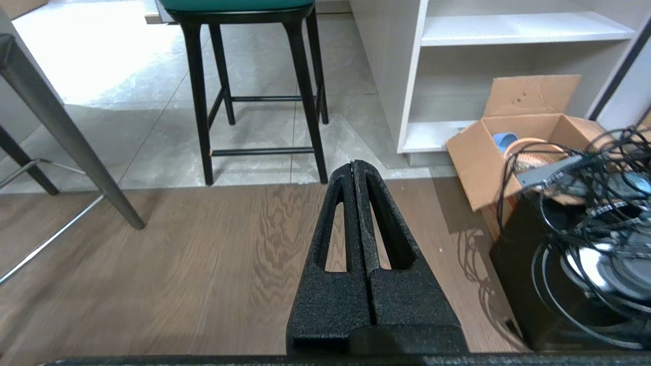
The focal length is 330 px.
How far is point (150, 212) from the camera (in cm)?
102.8
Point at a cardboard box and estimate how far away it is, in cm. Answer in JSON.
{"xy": [527, 102], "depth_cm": 93.4}
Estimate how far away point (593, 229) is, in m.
0.57
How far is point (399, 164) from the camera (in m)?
1.17
